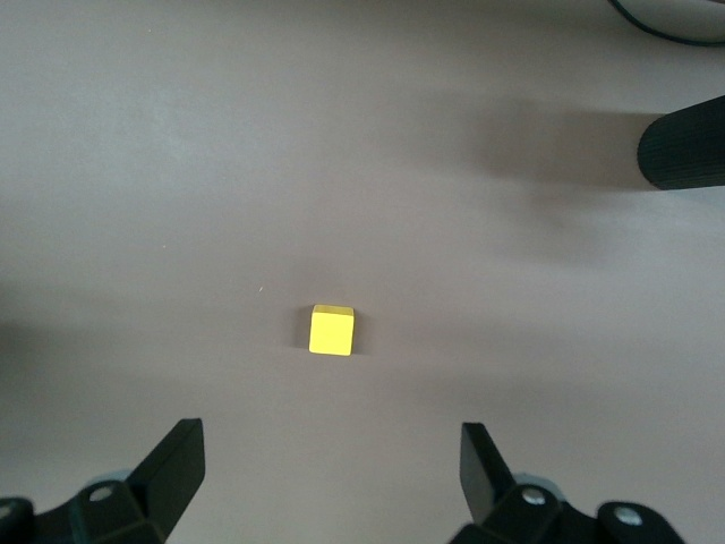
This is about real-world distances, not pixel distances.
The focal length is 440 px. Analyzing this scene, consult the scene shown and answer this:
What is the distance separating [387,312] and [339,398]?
13.3 cm

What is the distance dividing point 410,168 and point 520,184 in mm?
141

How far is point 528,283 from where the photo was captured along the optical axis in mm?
570

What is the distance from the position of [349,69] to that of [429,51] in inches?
3.92

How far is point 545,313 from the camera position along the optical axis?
22.69 inches

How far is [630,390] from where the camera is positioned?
1.954 feet

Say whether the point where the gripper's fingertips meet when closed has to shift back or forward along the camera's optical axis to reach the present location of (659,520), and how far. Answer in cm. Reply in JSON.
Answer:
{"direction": "back", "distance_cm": 7.0}

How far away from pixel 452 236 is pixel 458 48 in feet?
0.746

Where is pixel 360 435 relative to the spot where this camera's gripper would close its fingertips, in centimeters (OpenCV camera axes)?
(0.5, 15.9, 42.6)

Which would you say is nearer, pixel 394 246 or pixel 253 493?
pixel 394 246

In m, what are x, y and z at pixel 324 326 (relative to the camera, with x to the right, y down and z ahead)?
(-0.048, 0.063, 0.517)

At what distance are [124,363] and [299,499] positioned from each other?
297 millimetres

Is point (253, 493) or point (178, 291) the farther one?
point (253, 493)

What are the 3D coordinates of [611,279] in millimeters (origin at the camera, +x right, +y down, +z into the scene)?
(324, 7, 574)

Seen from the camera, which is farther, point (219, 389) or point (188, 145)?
point (219, 389)

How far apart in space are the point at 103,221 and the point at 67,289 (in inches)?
3.93

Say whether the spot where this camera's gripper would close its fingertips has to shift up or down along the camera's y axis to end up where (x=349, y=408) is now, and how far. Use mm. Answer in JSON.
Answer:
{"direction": "down", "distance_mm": 120}

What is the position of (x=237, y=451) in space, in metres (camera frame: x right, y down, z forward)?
(-0.172, 0.239, 0.587)

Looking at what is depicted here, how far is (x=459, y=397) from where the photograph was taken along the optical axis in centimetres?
58.7

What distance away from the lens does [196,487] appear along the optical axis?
5.72 inches

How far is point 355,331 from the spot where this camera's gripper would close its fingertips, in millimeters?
407

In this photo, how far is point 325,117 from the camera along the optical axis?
0.532m

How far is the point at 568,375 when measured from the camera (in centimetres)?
58.9

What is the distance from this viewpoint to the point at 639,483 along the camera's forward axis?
615 mm

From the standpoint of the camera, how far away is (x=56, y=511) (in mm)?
105
